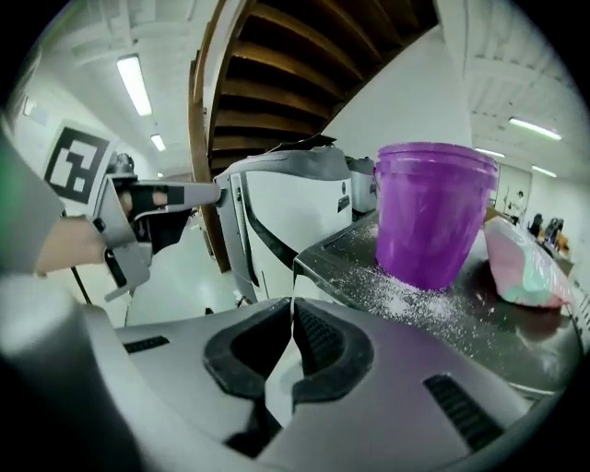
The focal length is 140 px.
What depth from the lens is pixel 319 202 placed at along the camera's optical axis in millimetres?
444

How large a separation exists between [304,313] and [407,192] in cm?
15.7

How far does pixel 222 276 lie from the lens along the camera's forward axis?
1.50m

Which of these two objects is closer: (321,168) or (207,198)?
(207,198)

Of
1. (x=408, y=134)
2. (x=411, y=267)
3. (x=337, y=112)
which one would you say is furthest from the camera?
(x=337, y=112)

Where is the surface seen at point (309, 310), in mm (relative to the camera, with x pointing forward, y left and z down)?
(84, -10, 52)

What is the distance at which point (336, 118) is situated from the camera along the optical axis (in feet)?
4.13

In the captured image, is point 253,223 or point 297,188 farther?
point 253,223

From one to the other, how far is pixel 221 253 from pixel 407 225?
173.2 centimetres

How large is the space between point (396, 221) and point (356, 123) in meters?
1.59

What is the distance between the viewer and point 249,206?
1.697 feet

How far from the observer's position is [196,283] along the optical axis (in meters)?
1.39

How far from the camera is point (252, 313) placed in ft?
0.25

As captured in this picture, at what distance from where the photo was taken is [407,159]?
109 mm

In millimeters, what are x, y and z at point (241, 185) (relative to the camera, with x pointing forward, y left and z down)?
(508, 208, -178)

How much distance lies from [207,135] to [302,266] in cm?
134.3

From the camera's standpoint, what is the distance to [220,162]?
1311mm

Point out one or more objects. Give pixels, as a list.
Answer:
- translucent purple plastic tub [431,213]
- dark tabletop [525,342]
- soft pink-and-teal bag [524,265]
